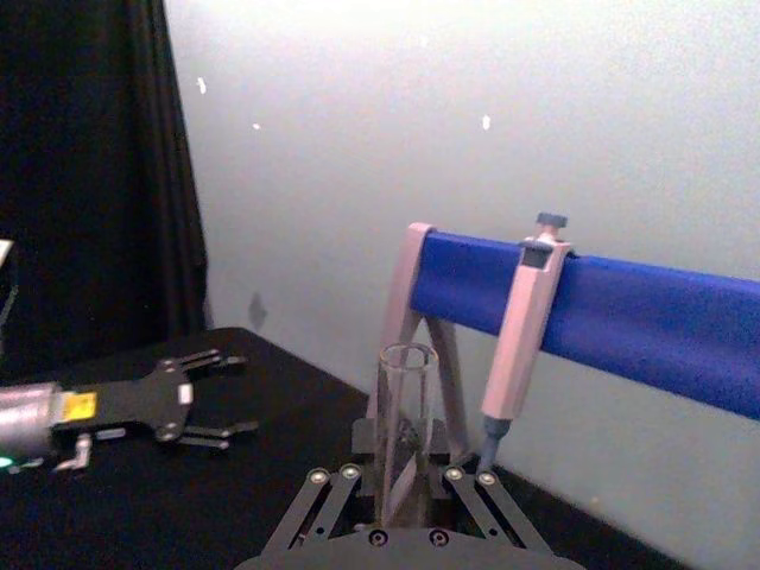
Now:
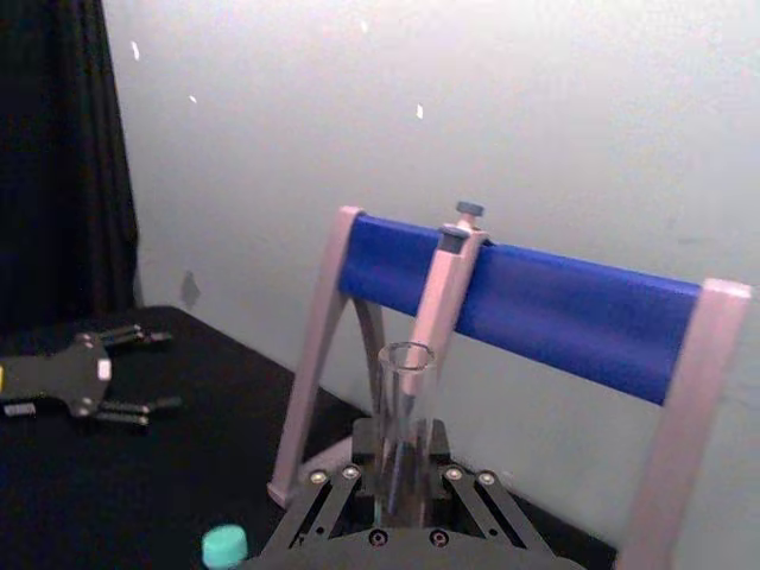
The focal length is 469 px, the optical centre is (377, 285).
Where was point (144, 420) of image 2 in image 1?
[223, 444]
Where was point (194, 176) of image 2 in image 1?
[258, 200]
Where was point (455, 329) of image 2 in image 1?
[540, 347]
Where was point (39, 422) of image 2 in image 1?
[128, 446]
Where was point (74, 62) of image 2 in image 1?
[146, 101]
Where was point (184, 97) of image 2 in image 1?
[248, 126]
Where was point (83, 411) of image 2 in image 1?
[168, 435]
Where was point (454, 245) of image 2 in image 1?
[537, 259]
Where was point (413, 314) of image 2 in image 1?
[495, 332]
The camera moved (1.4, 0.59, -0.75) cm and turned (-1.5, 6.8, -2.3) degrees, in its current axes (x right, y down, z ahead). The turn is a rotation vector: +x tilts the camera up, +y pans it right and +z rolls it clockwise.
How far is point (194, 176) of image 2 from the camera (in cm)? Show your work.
In image 1: (258, 200)
Lens distortion: small
Without the rotation = (258, 200) rotated by (1.5, -6.8, 2.3) degrees = (200, 178)
Parallax in x = 200 - 194 = 6 px, too small to triangulate
Estimated depth ≈ 76.1 cm
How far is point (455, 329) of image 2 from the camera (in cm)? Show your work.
In image 1: (540, 347)
Lens distortion: small
Without the rotation = (540, 347) rotated by (1.5, -6.8, 2.3) degrees = (477, 338)
Parallax in x = 477 - 455 = 22 px
Pixels from centre = 477 - 377 = 100 px
Depth = (focal length · move right - pixels from centre · move ahead) / parallax = (469 · 1.4 - 100 · (-0.75)) / 22 = (656.6 - (-75)) / 22 = 731.6 / 22 = 33.3 cm
